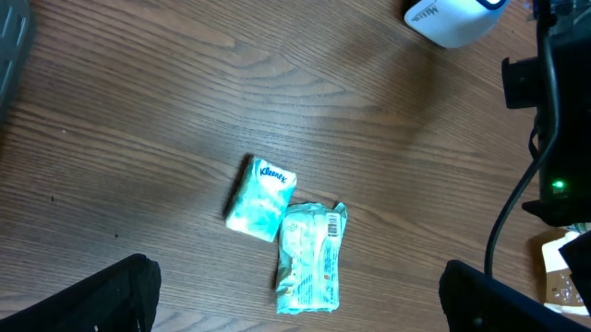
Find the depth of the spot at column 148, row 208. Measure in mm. 291
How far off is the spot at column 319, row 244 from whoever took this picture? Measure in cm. 33
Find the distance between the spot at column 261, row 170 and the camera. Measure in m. 0.30
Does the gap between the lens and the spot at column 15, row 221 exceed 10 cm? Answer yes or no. yes
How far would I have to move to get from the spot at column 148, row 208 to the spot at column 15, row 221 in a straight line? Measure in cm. 10
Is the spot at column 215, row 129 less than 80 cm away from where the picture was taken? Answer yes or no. yes
